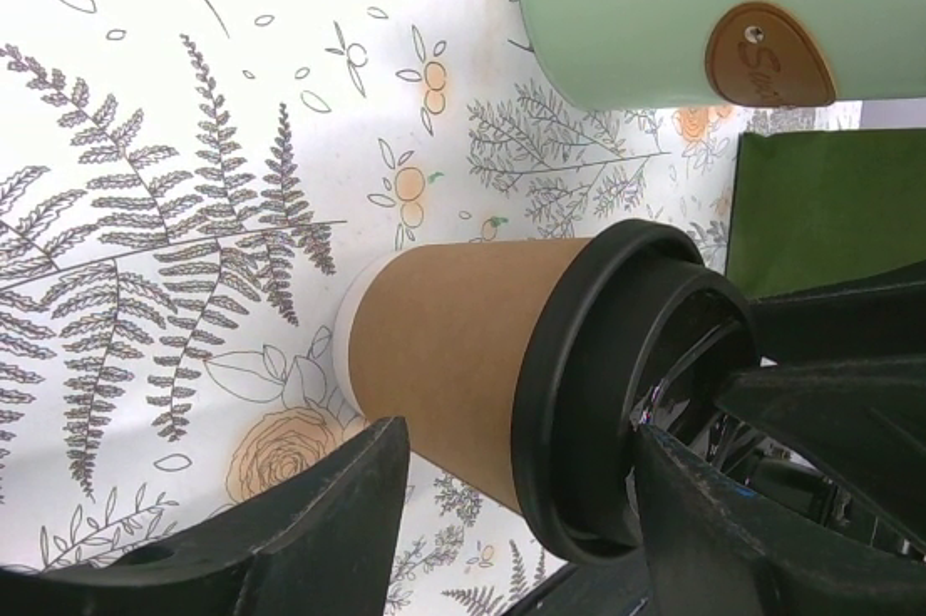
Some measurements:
### how far in front of the tool tip is the cup near [523, 355], along the approach
(Unit: inches)
0.4 in ahead.

### Compute the distance from the fingertips to the green paper bag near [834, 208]. (Unit: inches)
12.6 in away.

